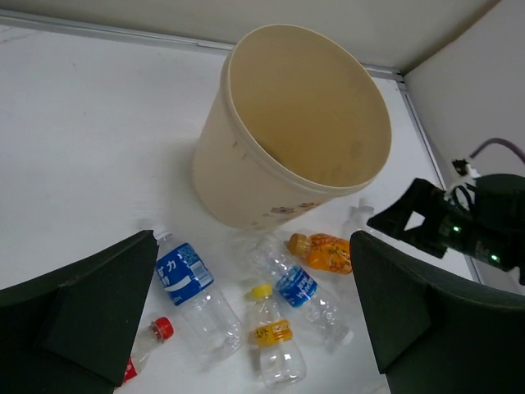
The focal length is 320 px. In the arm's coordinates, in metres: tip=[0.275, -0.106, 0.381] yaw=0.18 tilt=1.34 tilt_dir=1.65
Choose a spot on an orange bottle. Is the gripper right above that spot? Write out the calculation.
Orange bottle: pixel (325, 252)
Where the gripper would land: (157, 310)
Error right in the picture ≈ 0.258 m
Error up in the picture ≈ 0.100 m
Picture right, in the arm's axes = (cos(yaw), sin(yaw)) = (cos(0.18), sin(0.18)) = (0.984, 0.179)
Picture up, in the arm's axes = (-sin(yaw), cos(yaw)) = (-0.179, 0.984)
Move = error right × picture right + error up × picture up = 0.258 × (0.984, 0.179) + 0.100 × (-0.179, 0.984) = (0.236, 0.145) m
Goal = tip + move = (0.275, -0.106) + (0.236, 0.145) = (0.511, 0.039) m
Distance to move = √(0.236² + 0.145²) = 0.277 m
Lined up (within 0.02 m)? 0.277 ≥ 0.02, so no
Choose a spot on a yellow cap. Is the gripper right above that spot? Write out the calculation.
Yellow cap: pixel (263, 290)
Where the gripper would land: (157, 310)
Error right in the picture ≈ 0.153 m
Error up in the picture ≈ 0.033 m
Picture right, in the arm's axes = (cos(yaw), sin(yaw)) = (cos(0.18), sin(0.18)) = (0.984, 0.179)
Picture up, in the arm's axes = (-sin(yaw), cos(yaw)) = (-0.179, 0.984)
Move = error right × picture right + error up × picture up = 0.153 × (0.984, 0.179) + 0.033 × (-0.179, 0.984) = (0.145, 0.060) m
Goal = tip + move = (0.275, -0.106) + (0.145, 0.060) = (0.420, -0.046) m
Distance to move = √(0.145² + 0.060²) = 0.157 m
Lined up (within 0.02 m)? 0.157 ≥ 0.02, so no
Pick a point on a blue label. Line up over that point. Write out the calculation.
Blue label: pixel (184, 275)
Where the gripper would land: (157, 310)
Error right in the picture ≈ 0.024 m
Error up in the picture ≈ 0.041 m
Picture right, in the arm's axes = (cos(yaw), sin(yaw)) = (cos(0.18), sin(0.18)) = (0.984, 0.179)
Picture up, in the arm's axes = (-sin(yaw), cos(yaw)) = (-0.179, 0.984)
Move = error right × picture right + error up × picture up = 0.024 × (0.984, 0.179) + 0.041 × (-0.179, 0.984) = (0.016, 0.045) m
Goal = tip + move = (0.275, -0.106) + (0.016, 0.045) = (0.291, -0.061) m
Distance to move = √(0.016² + 0.045²) = 0.048 m
Lined up before the move (within 0.02 m)? 0.048 ≥ 0.02, so no
